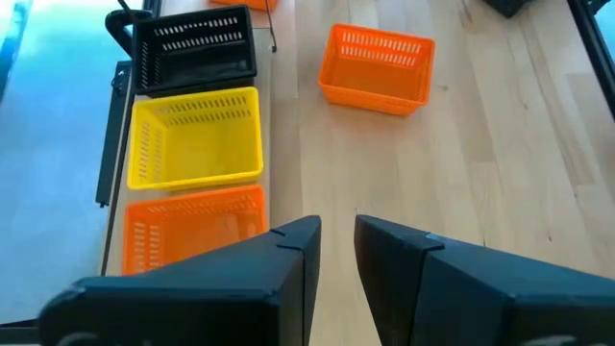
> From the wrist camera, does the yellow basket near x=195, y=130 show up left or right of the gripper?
Left.
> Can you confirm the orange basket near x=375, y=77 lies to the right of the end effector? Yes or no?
Yes.
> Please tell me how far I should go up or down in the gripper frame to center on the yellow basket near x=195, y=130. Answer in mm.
31 mm down.
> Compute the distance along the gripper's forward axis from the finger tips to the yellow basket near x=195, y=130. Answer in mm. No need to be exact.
329 mm.
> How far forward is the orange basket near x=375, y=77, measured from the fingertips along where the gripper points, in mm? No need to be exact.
431 mm.
